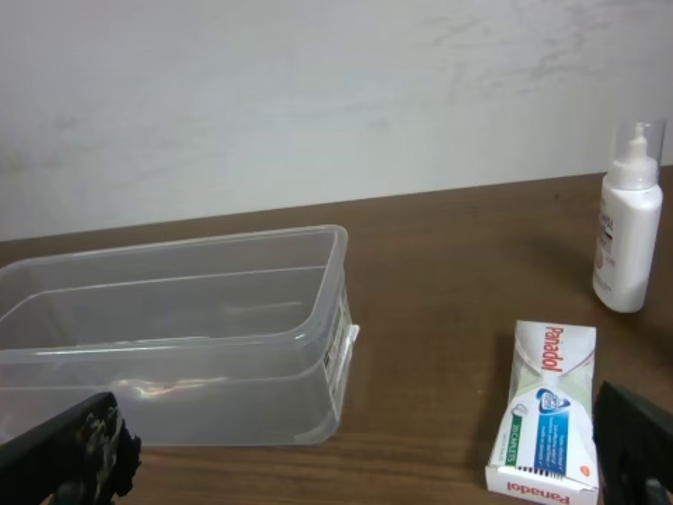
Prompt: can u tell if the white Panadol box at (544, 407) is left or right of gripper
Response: right

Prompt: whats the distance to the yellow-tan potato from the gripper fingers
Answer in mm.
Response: Yellow-tan potato not found

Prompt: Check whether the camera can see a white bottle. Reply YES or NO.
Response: YES

